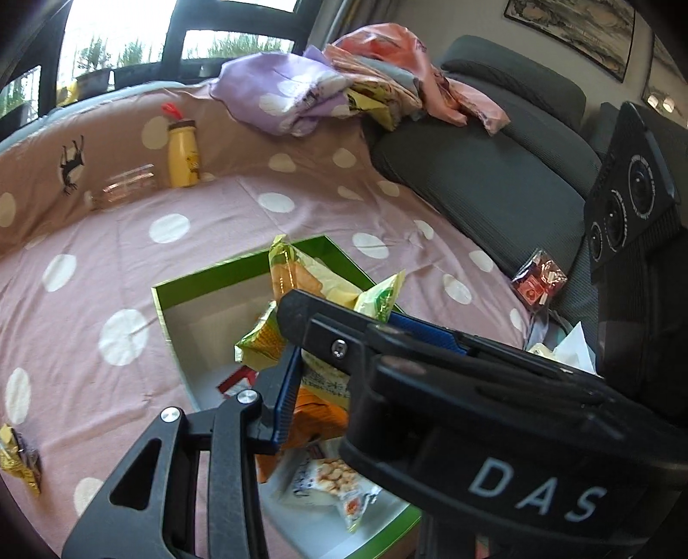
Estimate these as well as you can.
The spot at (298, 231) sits 414 millimetres from the camera.
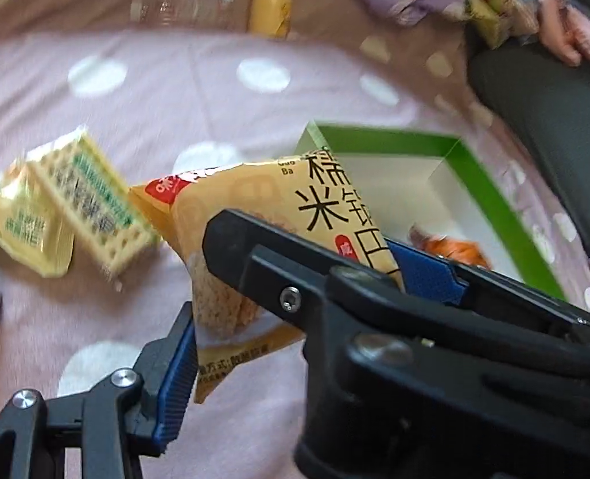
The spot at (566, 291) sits 440 millimetres from the camera.
